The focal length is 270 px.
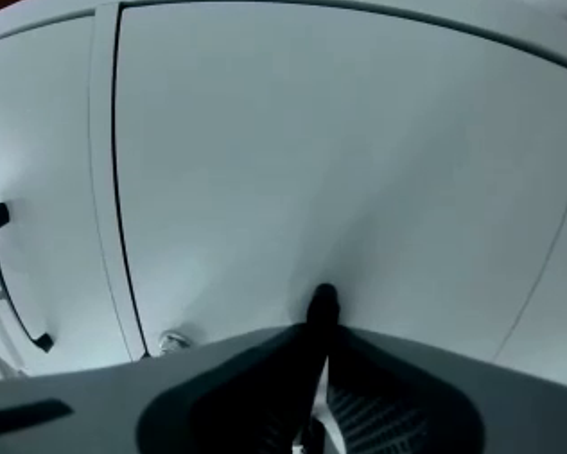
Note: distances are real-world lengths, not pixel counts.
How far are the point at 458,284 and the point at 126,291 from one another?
0.460 ft

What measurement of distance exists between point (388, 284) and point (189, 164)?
8.0cm

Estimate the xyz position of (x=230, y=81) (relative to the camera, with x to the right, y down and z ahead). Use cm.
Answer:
(-1.7, -4.4, 7.6)

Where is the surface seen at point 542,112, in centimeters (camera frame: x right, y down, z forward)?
(8.0, -3.4, 5.8)

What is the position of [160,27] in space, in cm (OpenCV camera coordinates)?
(-4.2, -6.4, 7.3)

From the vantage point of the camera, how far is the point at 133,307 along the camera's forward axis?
0.123 m

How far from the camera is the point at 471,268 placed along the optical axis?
0.083 m

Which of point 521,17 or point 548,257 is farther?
point 548,257

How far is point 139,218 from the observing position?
0.102 meters

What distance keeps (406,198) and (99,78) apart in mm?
117

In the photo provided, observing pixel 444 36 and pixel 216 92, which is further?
pixel 216 92

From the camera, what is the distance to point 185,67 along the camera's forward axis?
0.077 meters

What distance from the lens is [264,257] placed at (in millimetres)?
96

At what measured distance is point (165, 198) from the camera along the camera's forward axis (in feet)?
0.314

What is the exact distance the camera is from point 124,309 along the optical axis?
12.6cm

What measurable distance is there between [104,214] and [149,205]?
26 millimetres

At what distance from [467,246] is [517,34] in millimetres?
71

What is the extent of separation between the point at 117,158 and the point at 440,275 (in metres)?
0.126

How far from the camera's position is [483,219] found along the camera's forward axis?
0.075 meters

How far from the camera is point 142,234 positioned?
4.11 inches
